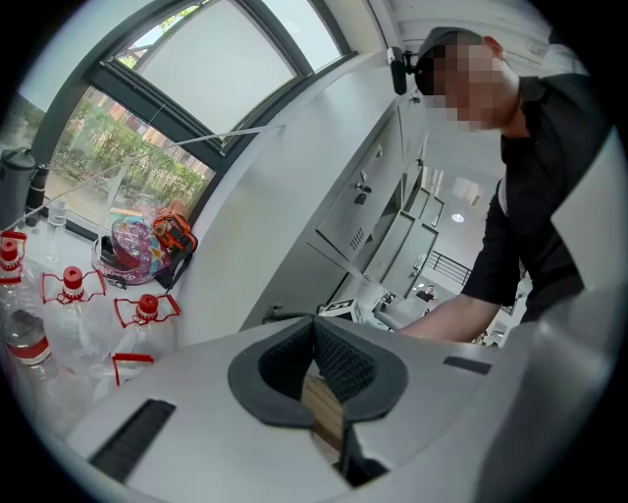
Q1. Estimate depth: the spot at (433,231).
A1. 677 millimetres

Q2. Compute the depth of the spot at (395,311) in camera coordinates.
A2. 1927 millimetres

Q3. Now determine: the spot at (192,308) or the spot at (192,173), which is farther from the camera?
A3. the spot at (192,173)

Q4. Is the spot at (230,243) nearer than 870 millimetres to the camera or not? Return a boolean.
A4. true

Q5. Estimate depth: the spot at (182,264).
A5. 491 millimetres

Q6. Using depth, how far is the spot at (192,308) from the spot at (339,185)?
A6. 558 millimetres

Q7. The spot at (339,185) is how far from the camera?
A7. 279 millimetres

